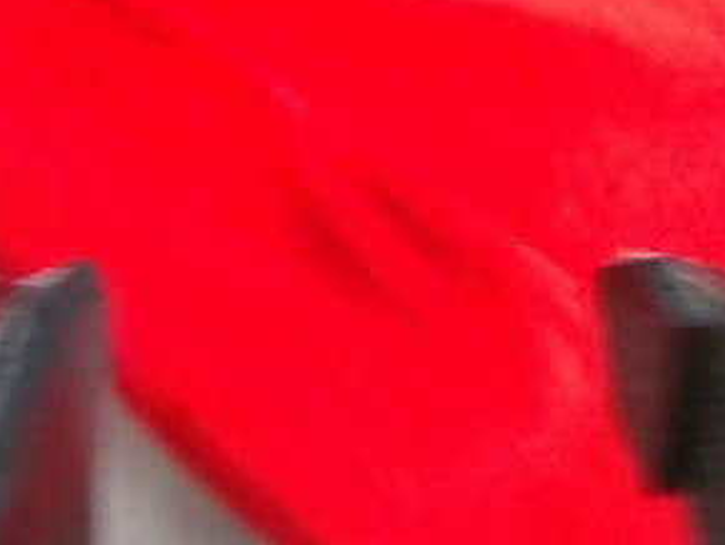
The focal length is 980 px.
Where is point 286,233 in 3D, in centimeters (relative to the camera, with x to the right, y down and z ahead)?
(-1.1, -0.5, 13.5)

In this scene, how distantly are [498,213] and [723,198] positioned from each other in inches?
1.57

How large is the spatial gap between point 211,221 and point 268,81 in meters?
0.03

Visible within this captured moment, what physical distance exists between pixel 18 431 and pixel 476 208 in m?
0.09

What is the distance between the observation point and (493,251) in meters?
0.14

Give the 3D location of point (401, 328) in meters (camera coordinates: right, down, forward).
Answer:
(0.005, 0.007, 0.130)

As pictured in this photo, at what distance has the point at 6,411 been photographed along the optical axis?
0.07 m

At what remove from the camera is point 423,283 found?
134 mm

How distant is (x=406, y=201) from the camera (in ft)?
0.46

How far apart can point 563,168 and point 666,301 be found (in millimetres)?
64

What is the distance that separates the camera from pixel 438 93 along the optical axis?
15.0 cm

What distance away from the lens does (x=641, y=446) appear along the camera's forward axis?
96mm

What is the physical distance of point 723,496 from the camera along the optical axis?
0.285 feet

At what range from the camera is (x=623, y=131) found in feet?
0.51

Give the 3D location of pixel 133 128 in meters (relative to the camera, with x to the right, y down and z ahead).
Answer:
(-0.033, -0.021, 0.140)

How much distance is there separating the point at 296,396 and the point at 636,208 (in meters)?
0.06

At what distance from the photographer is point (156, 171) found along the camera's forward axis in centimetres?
13.7
